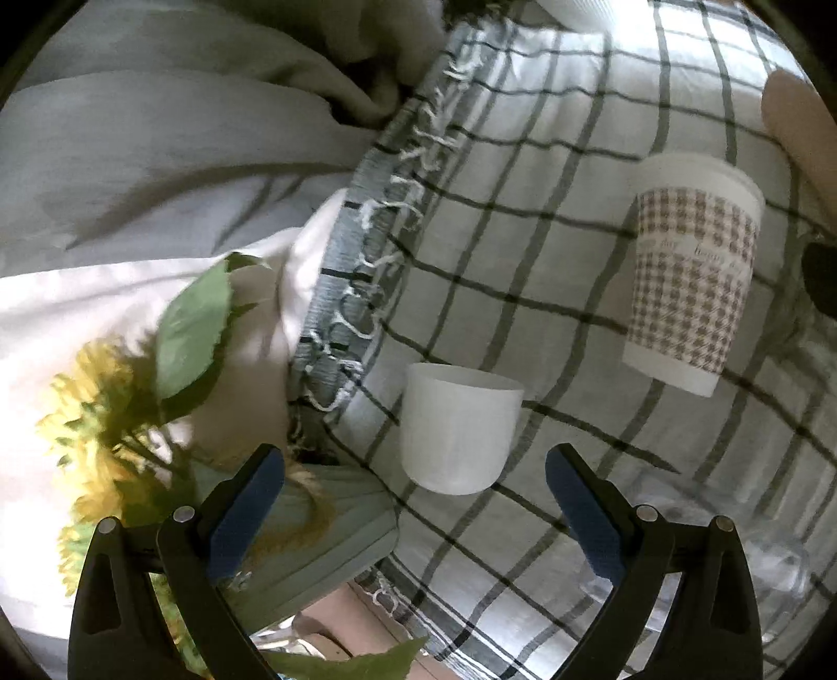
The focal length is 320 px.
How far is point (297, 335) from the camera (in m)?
0.28
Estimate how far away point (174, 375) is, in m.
0.15
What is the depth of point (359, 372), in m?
0.29
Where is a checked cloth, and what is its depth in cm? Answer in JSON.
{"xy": [484, 241], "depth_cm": 21.9}
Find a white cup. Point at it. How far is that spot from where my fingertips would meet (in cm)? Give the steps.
Where the fingertips would meet: pixel (414, 438), depth ≈ 13.1 cm
White cup: pixel (457, 414), depth ≈ 15.2 cm
Forward = object depth − fingertip depth = 15.2 − 13.1 = 2.1 cm
Right of the fingertips ≈ 2.1 cm
Down from the fingertips ≈ -0.6 cm
Total distance = √(forward² + right² + down²) = √(2.1² + 2.1² + (-0.6)²) = 3.0 cm
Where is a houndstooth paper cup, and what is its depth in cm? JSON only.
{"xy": [675, 289], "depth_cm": 9.2}
